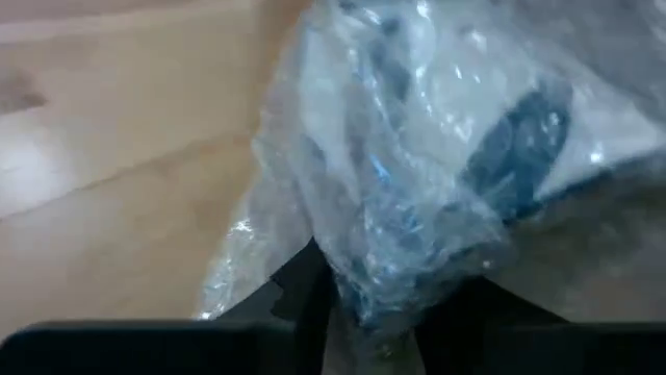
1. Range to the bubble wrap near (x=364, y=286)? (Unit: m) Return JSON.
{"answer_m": 0.078}
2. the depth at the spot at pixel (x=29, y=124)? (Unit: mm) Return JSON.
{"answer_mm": 125}
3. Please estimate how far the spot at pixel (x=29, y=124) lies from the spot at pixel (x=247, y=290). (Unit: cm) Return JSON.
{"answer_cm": 10.6}
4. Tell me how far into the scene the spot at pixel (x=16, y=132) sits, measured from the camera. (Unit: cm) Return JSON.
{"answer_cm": 12.1}
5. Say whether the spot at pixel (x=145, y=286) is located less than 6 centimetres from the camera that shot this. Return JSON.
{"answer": false}
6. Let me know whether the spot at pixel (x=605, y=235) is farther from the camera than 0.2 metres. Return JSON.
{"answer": false}
